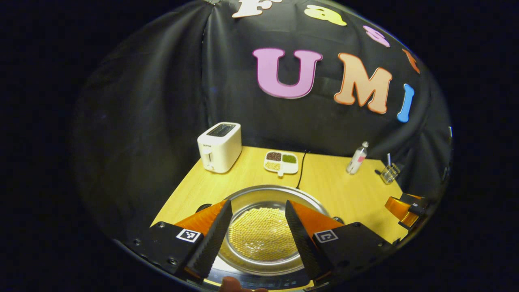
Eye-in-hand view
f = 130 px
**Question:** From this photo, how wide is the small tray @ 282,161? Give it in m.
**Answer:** 0.16 m

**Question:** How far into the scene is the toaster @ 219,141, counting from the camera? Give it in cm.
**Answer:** 44 cm

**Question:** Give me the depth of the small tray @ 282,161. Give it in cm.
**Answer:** 58 cm

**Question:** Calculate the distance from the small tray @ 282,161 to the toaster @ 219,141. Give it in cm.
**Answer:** 30 cm

